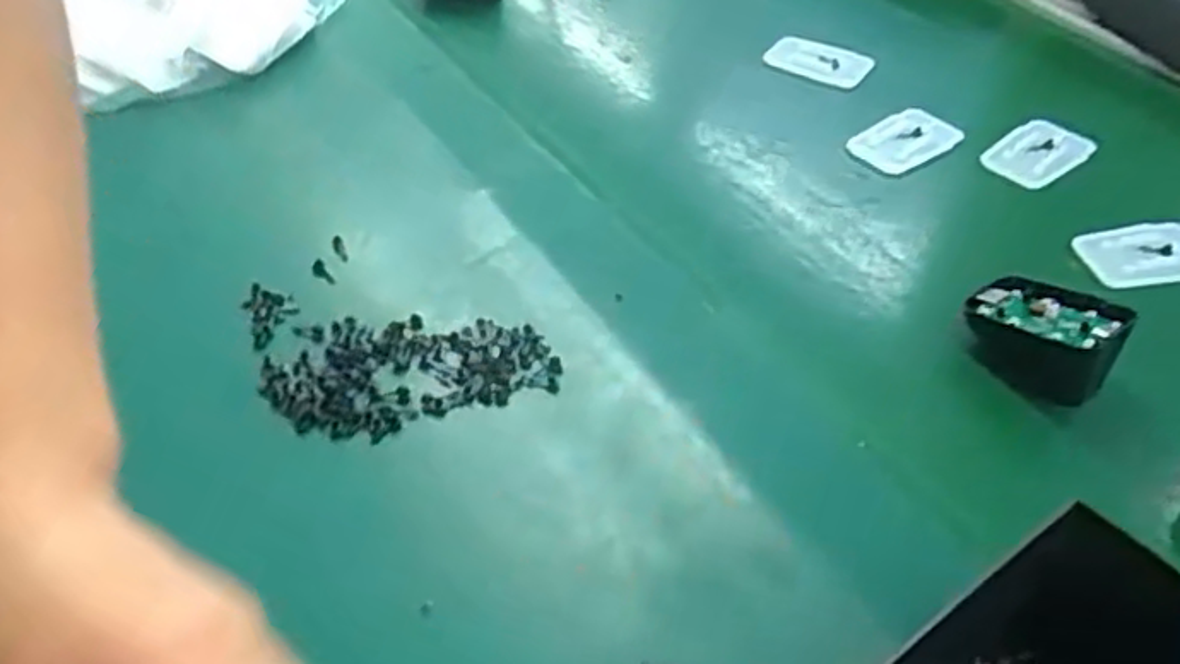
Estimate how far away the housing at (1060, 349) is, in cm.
47.1
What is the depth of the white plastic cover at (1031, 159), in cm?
60.0
